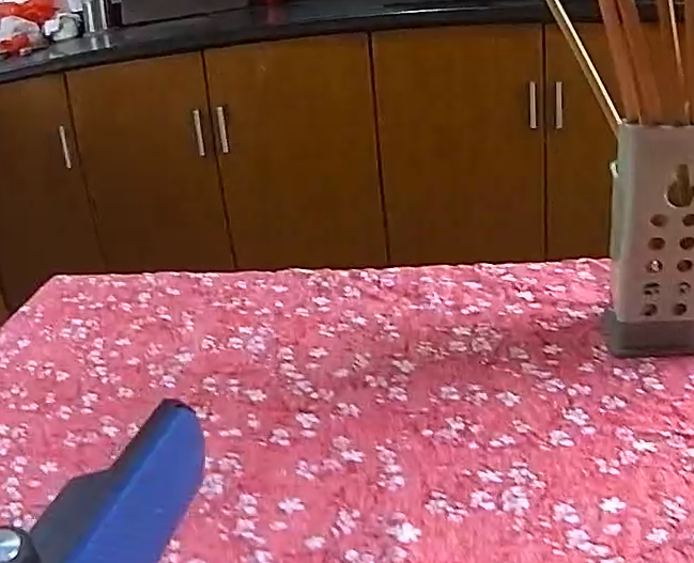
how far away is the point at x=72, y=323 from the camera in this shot 0.471m
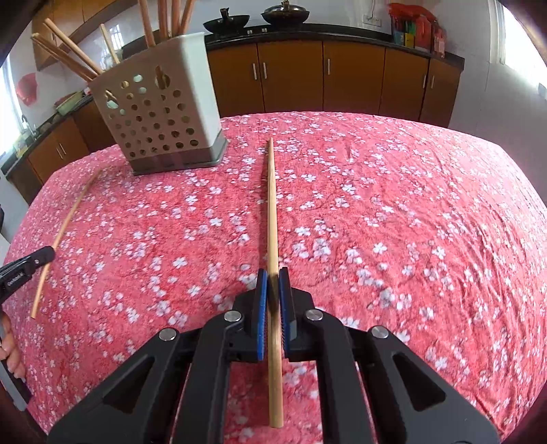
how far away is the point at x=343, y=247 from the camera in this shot 0.140m
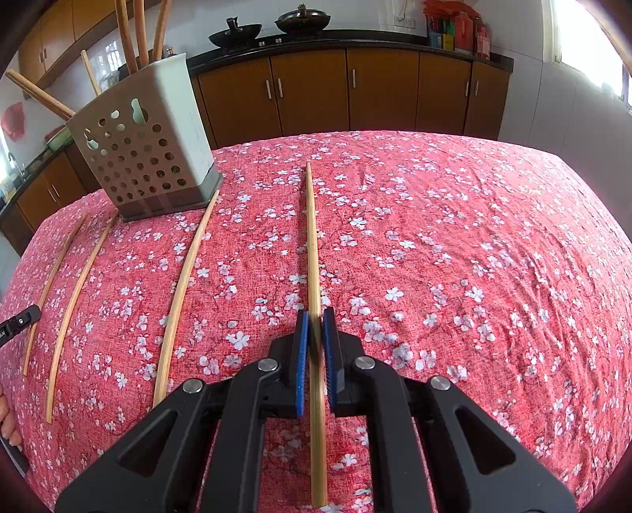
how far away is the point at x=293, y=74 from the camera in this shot 0.942m
